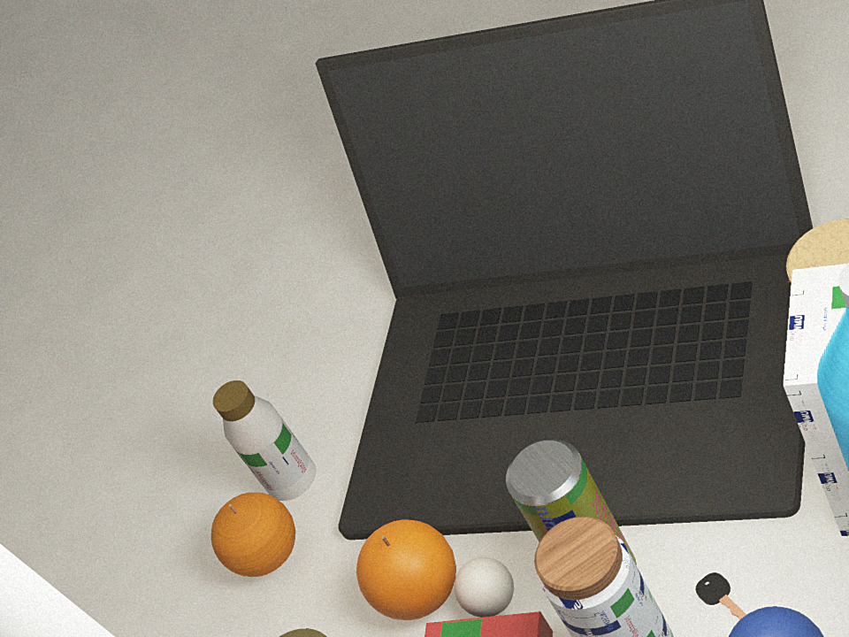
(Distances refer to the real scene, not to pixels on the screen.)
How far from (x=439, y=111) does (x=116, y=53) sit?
0.657m

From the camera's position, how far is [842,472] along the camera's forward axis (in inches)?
46.12

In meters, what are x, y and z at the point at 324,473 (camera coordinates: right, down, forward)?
(-0.081, 0.125, 1.449)

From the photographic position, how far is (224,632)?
1.382 meters

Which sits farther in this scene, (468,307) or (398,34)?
(398,34)

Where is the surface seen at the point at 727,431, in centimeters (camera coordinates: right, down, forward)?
(22.0, 8.2, 130.8)

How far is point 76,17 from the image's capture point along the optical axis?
80.53 inches

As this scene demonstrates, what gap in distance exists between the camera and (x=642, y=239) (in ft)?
4.683

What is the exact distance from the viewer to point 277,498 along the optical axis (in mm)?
1447

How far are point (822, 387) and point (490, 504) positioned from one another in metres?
0.387

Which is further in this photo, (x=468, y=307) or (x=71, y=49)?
(x=71, y=49)

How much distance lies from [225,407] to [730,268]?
16.03 inches

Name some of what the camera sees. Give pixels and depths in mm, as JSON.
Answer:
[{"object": "laptop", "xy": [578, 264], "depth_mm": 1458}, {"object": "key", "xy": [717, 593], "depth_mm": 1234}]

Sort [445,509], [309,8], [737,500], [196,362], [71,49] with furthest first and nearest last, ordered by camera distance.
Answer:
[71,49], [309,8], [196,362], [445,509], [737,500]

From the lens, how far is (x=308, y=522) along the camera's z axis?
142.2 cm

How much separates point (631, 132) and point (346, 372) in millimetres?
321

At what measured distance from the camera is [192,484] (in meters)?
1.497

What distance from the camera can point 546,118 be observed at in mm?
1397
